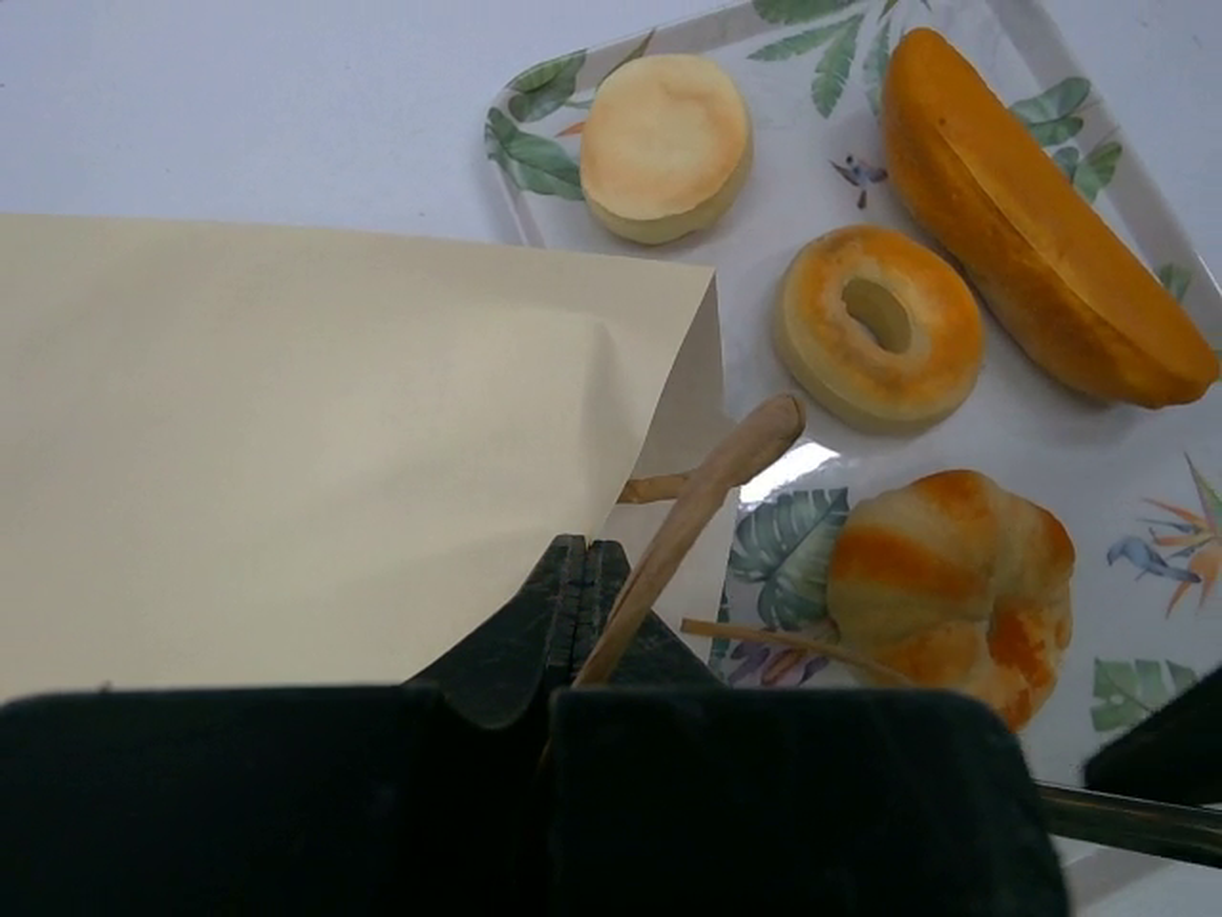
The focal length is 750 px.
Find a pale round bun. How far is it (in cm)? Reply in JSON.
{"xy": [669, 125], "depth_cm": 32.3}
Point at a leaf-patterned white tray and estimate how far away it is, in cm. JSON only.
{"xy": [1131, 478], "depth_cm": 34.6}
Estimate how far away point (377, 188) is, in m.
0.368
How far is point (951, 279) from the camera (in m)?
0.320
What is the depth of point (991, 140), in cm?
31.9
